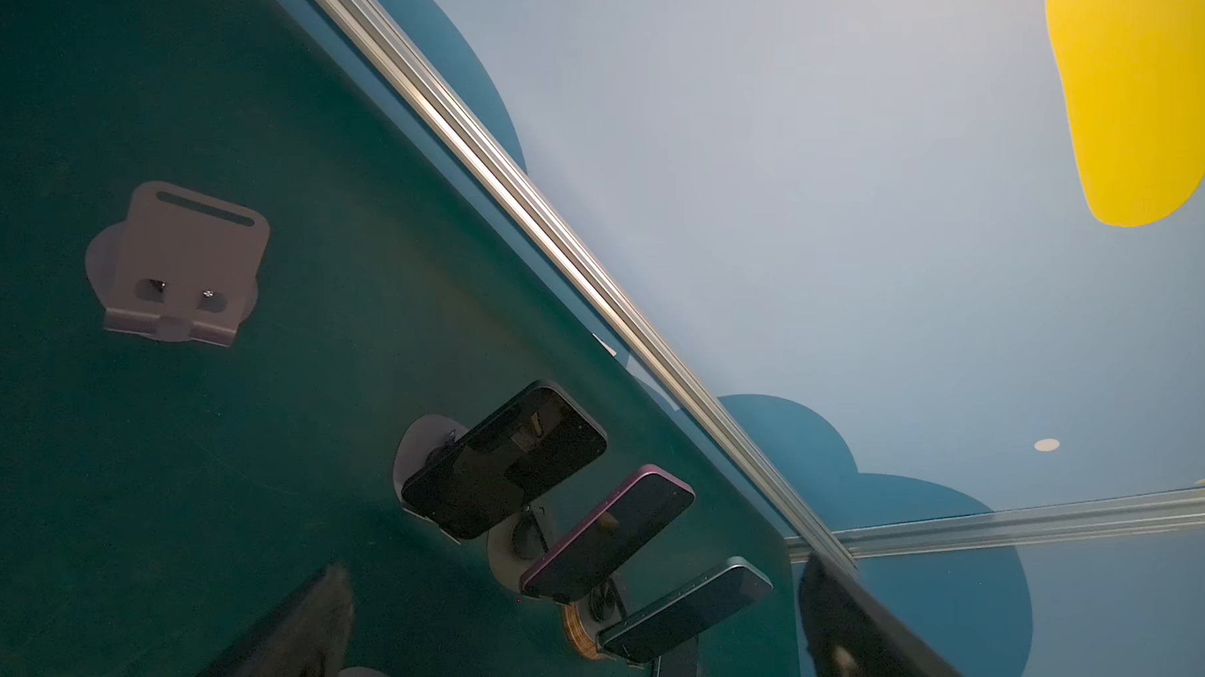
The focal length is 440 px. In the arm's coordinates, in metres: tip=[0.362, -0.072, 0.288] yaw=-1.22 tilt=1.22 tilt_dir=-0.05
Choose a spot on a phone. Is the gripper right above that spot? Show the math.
Phone: at (652, 496)
Going straight down, the gripper lands at: (216, 622)
Error right in the image ≈ 0.215 m
Error up in the image ≈ 0.073 m
Image right, in the arm's axes = (cos(yaw), sin(yaw)) = (cos(-1.22), sin(-1.22)) = (0.344, -0.939)
Image up, in the arm's axes = (-sin(yaw), cos(yaw)) = (0.939, 0.344)
Move = error right × image right + error up × image up = 0.215 × (0.344, -0.939) + 0.073 × (0.939, 0.344) = (0.143, -0.177) m
New position = tip + move = (0.362, -0.072) + (0.143, -0.177) = (0.505, -0.249) m
Length of the move = √(0.143² + (-0.177)²) = 0.228 m
Lined up (within 0.02 m)? 0.228 ≥ 0.02, so no
